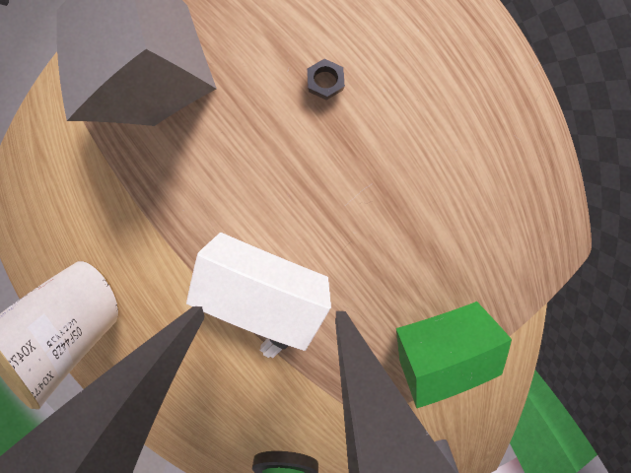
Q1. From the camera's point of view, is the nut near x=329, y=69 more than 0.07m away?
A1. Yep.

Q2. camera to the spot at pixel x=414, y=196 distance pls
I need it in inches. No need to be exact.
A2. Estimated at 6in.

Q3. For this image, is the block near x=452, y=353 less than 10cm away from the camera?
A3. Nope.

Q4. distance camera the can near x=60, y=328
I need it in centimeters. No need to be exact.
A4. I'd say 10cm.

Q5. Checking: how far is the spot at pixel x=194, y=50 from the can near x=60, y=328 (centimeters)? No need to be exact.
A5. Just about 19cm.

